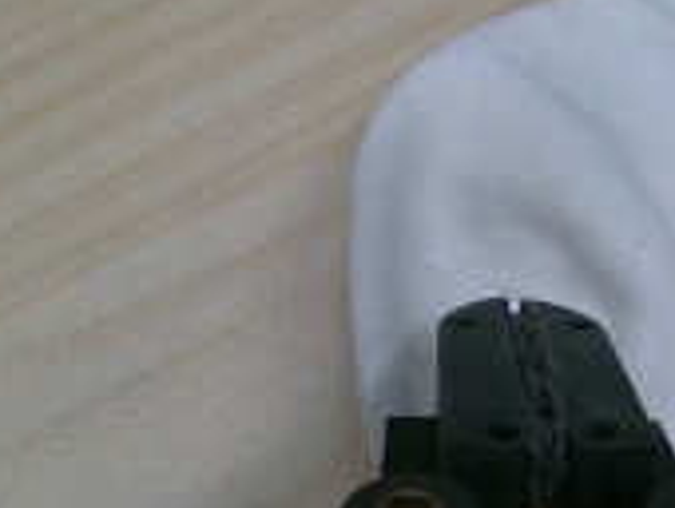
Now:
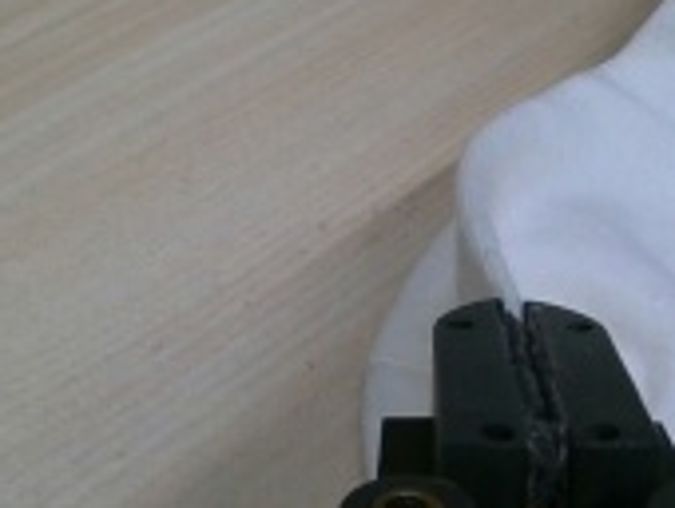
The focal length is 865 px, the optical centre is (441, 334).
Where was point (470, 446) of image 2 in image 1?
on the gripper
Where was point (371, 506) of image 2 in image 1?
on the gripper
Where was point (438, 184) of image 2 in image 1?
out of view
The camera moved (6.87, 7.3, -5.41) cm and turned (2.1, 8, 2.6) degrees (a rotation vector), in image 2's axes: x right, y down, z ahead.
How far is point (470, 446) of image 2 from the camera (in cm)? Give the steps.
Match in image 1: it moves with the camera, so can't triangulate
Depth: about 7.5 cm
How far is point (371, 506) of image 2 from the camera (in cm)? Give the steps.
Match in image 1: it moves with the camera, so can't triangulate
Depth: about 6.8 cm
